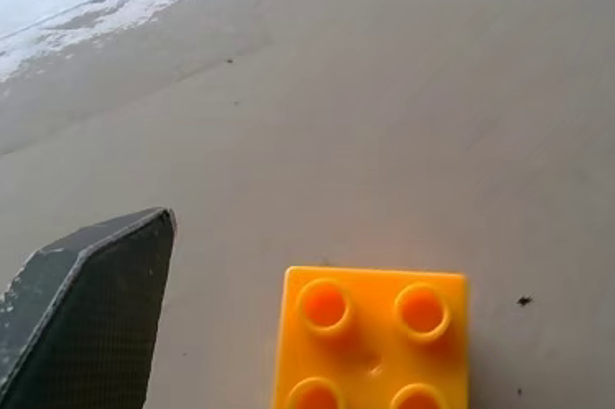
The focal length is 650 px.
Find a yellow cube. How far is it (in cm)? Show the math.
Position in the image: (372, 367)
Opposite edges: (276, 363), (468, 373)
Span in the image = √((468 - 276)² + (373 - 363)²) = 192 px
True span ≈ 3.2 cm
Distance from the camera = focal length × true span / span in the image = 650 × 3.2 / 192 = 10.8 cm
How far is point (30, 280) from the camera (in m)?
0.07
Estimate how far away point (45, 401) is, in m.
0.06
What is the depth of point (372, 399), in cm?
10.5
